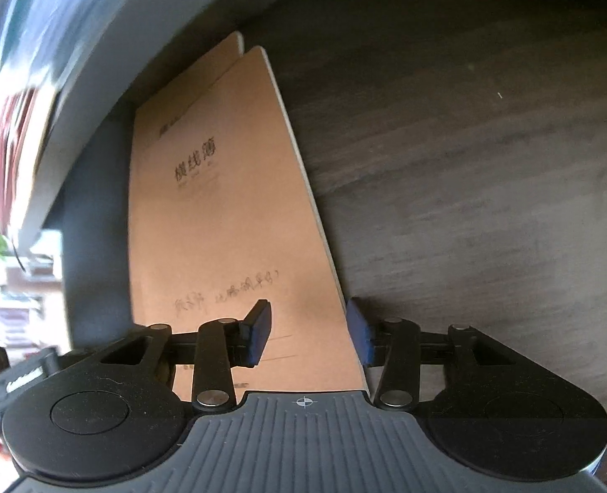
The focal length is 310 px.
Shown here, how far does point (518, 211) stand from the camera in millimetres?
105

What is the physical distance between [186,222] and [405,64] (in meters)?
0.175

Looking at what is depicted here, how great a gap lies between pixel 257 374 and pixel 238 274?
6.1 cm

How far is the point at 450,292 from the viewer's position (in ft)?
0.400

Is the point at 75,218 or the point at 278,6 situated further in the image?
the point at 75,218

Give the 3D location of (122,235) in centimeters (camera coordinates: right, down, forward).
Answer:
(-18.5, -1.1, 27.7)

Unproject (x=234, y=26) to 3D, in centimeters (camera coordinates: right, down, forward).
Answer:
(-5.7, -17.9, 20.3)

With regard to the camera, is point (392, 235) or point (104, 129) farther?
point (104, 129)

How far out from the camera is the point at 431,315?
127mm

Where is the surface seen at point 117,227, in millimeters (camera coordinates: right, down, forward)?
(-191, -19, 277)

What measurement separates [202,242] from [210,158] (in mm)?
59

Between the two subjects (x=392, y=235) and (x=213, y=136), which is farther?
(x=213, y=136)

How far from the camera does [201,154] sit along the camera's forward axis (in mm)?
210

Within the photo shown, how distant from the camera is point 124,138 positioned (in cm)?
28.7

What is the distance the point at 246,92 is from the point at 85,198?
20.5cm

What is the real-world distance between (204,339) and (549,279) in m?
0.130

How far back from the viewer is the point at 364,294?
14.6cm

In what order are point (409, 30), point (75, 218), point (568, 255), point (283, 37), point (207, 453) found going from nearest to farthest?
point (207, 453) → point (568, 255) → point (409, 30) → point (283, 37) → point (75, 218)

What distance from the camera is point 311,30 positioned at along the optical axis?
0.162m

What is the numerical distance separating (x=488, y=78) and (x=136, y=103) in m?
0.333

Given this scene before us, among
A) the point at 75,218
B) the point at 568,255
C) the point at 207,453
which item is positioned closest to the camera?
the point at 207,453

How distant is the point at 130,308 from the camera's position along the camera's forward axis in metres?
0.277

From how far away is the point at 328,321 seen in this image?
5.82 inches
